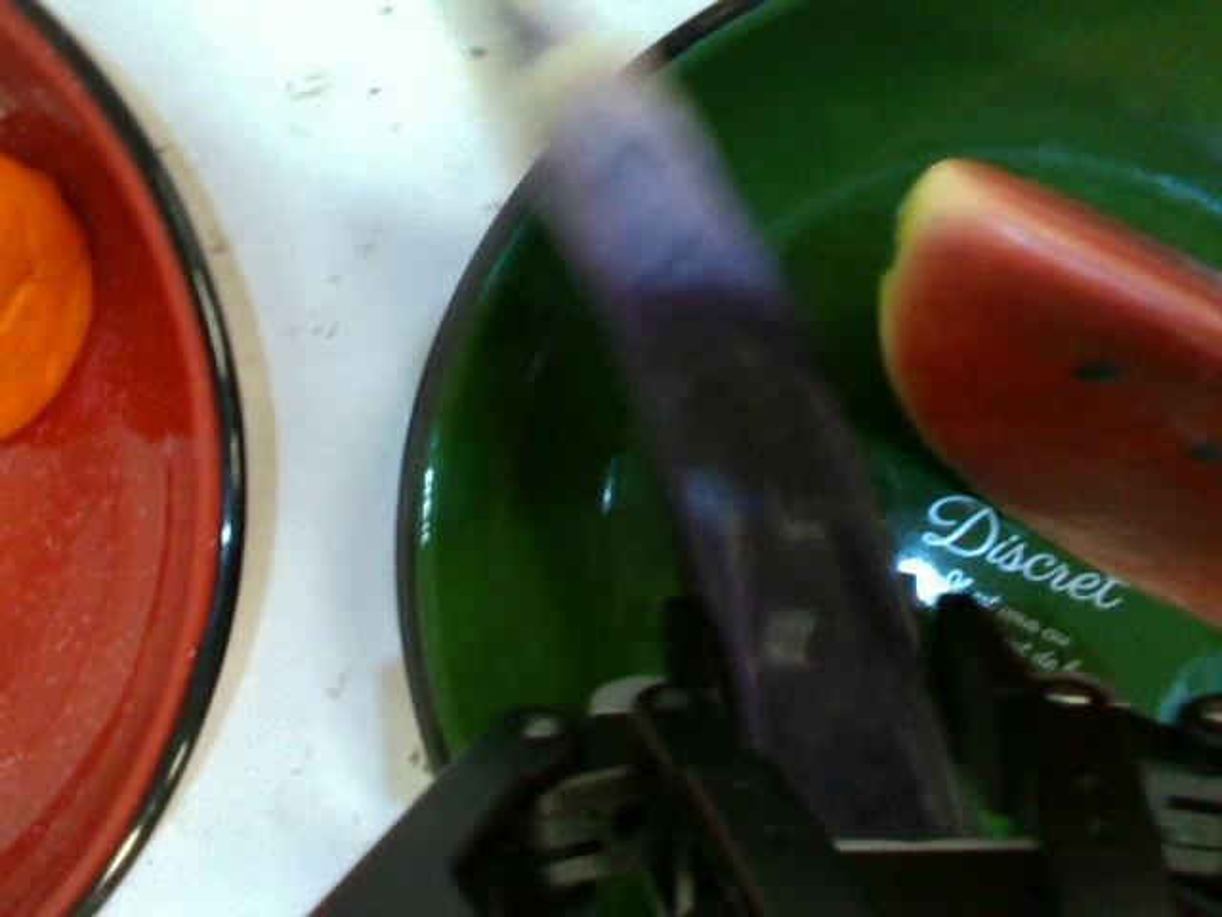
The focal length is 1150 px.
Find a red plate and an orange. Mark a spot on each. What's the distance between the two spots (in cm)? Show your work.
Red plate: pixel (121, 486), depth ~ 24.3 cm
Orange: pixel (44, 249), depth ~ 22.4 cm
Gap in the image plane ~ 4.7 cm
Depth gap = 24.3 - 22.4 = 1.9 cm
Total distance = sqrt(gap in the image plane**2 + depth gap**2) = sqrt(4.7**2 + 1.9**2) = 5.1 cm
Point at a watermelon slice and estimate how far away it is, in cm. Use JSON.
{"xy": [1054, 339], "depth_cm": 16.0}
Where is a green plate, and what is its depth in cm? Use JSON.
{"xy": [537, 553], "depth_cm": 22.7}
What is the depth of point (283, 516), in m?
0.24
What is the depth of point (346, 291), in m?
0.24
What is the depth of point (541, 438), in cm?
22.3
